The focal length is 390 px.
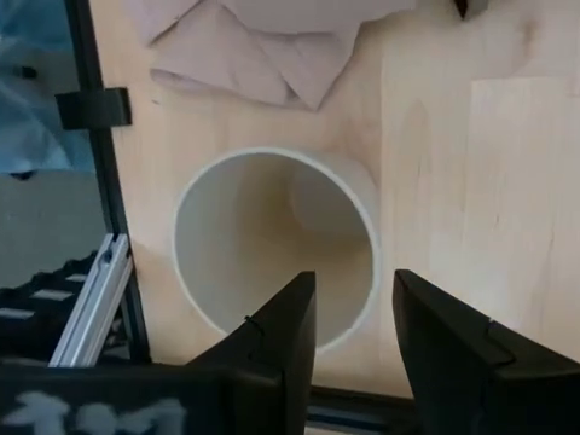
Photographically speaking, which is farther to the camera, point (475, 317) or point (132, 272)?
point (132, 272)

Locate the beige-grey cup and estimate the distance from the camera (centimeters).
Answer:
(274, 247), 22.3 centimeters

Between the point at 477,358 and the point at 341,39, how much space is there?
0.603ft

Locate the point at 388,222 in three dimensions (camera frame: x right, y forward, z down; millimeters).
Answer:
(60, 235, 3)

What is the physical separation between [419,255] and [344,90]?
108 mm

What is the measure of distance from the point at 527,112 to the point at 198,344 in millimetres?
272

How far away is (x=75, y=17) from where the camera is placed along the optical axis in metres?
0.262

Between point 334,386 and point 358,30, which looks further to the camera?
point 334,386

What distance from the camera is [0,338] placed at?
1.217 ft

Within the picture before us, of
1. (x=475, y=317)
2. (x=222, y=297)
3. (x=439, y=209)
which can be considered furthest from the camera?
(x=439, y=209)

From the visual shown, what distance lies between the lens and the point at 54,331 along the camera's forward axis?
0.364m

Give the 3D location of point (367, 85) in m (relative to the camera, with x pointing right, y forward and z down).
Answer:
(0.044, 0.217, -0.074)

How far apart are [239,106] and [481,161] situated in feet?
0.478

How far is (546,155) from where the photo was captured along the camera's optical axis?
0.645 ft

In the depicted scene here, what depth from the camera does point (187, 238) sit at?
0.522ft

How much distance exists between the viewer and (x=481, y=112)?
202mm

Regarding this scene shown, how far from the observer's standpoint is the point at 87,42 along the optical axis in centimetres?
26.4

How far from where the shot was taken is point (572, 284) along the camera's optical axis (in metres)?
0.210
